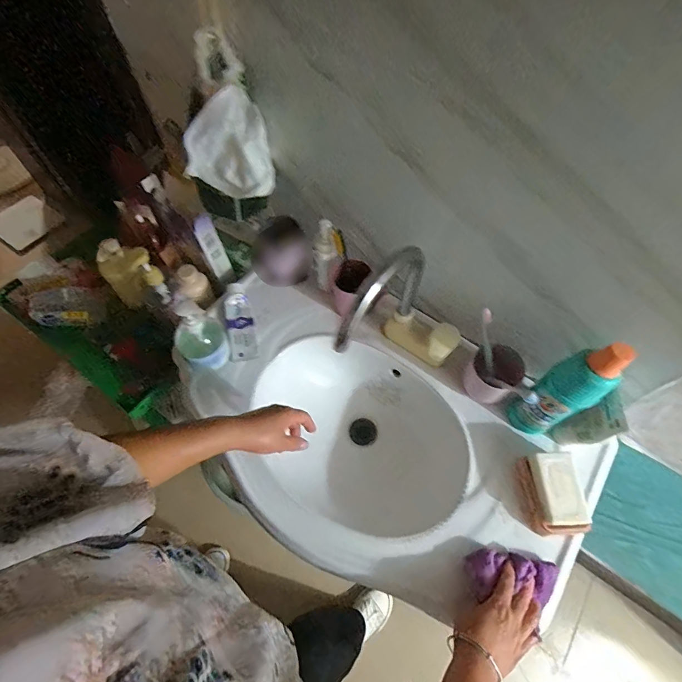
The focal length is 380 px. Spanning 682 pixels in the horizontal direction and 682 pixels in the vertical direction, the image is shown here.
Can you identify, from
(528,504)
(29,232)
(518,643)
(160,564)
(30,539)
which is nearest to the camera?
(30,539)

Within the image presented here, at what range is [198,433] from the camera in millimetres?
468

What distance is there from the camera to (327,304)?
793mm

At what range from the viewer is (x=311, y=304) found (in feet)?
2.613

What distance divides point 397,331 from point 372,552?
380 mm

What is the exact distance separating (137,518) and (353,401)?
51.5 cm

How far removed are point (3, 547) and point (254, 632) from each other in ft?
0.742

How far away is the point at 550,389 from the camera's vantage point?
566 millimetres

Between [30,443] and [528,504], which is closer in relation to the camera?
[30,443]

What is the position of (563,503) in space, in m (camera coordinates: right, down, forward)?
(0.335, 0.245, 0.565)

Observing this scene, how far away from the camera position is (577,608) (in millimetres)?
1129

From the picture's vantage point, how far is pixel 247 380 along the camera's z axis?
732mm

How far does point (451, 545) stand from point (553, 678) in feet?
3.034

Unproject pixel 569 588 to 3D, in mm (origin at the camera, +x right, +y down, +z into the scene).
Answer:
(704, 760, 1153)

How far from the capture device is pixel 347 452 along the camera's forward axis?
0.833 metres

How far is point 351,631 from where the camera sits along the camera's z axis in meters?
1.041

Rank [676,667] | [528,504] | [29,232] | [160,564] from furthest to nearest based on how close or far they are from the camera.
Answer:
1. [29,232]
2. [676,667]
3. [528,504]
4. [160,564]

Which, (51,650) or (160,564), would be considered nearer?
(51,650)

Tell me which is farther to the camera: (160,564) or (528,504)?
(528,504)

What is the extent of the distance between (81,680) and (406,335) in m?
0.622

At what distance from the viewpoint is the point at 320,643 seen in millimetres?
1020

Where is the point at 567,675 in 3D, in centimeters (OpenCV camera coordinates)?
(64.5, 95.2, 106.8)

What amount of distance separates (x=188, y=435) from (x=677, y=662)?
1.518 m
